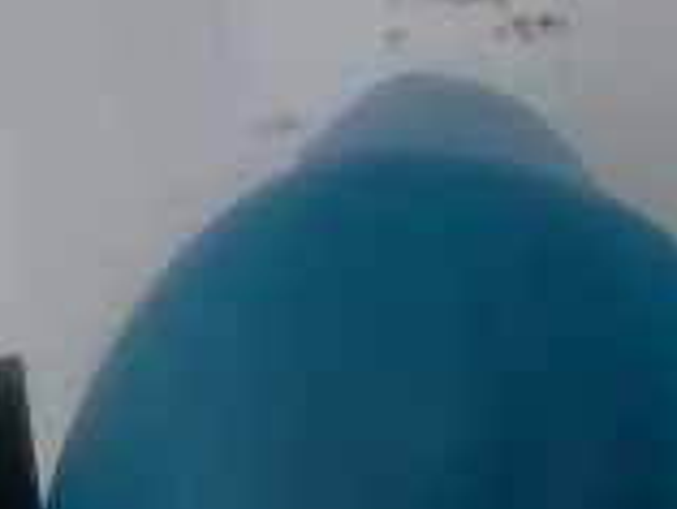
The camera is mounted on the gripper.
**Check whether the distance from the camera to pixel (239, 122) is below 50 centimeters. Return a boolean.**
True

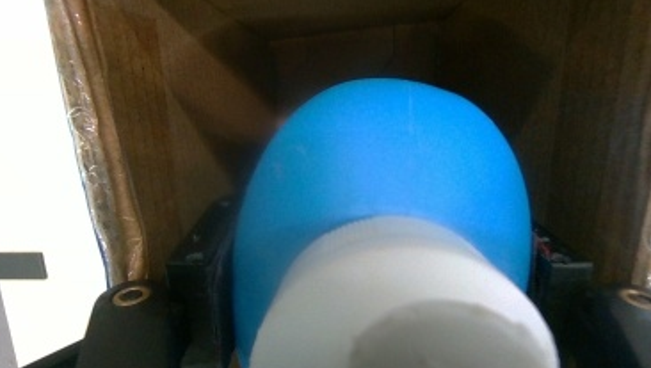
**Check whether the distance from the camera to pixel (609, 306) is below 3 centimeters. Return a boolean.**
False

